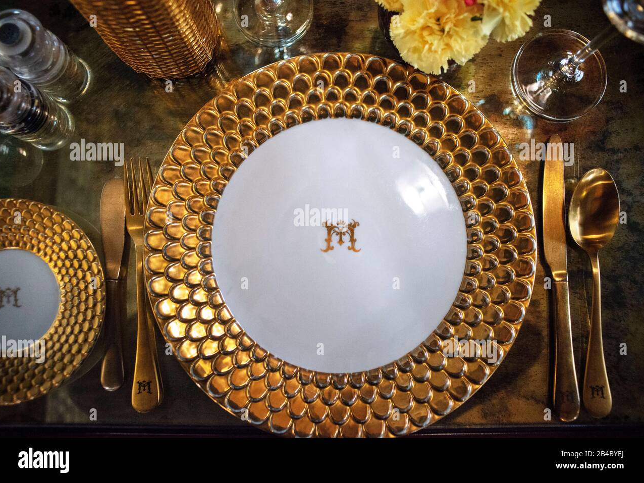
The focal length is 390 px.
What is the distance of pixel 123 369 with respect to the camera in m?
0.41

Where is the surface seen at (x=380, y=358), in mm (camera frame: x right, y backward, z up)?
(58, -381, -115)

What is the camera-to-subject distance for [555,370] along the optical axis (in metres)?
0.40

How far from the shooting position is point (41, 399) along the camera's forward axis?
0.41 meters

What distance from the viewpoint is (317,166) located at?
405mm

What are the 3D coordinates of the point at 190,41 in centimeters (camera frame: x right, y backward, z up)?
(-13, -37, 19)

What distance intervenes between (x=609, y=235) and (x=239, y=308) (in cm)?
40

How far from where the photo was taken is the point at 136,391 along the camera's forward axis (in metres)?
0.39

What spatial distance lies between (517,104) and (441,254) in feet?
0.68

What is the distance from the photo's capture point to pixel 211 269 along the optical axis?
1.27ft

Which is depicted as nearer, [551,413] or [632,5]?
[632,5]

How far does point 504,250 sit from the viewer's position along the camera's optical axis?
39 centimetres

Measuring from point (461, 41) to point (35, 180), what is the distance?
48 cm

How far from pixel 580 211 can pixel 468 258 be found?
0.47 feet

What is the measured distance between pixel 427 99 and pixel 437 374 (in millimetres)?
280

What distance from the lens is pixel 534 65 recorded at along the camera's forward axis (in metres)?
0.45

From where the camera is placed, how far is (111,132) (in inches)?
17.6

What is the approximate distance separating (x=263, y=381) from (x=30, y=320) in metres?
0.26

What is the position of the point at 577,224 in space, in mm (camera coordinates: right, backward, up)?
(276, -417, 19)

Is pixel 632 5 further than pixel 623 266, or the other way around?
pixel 623 266

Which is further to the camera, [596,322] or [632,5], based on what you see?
[596,322]
